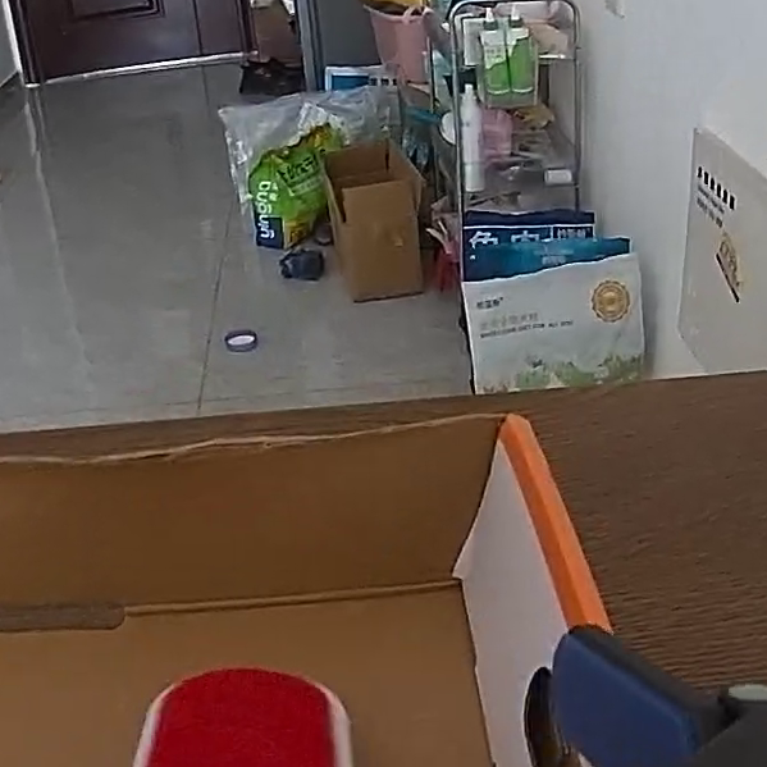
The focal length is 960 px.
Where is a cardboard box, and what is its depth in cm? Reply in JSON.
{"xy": [370, 186], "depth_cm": 200.8}
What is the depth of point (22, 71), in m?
4.444
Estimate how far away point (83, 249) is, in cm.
263.5
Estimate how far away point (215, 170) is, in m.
3.040
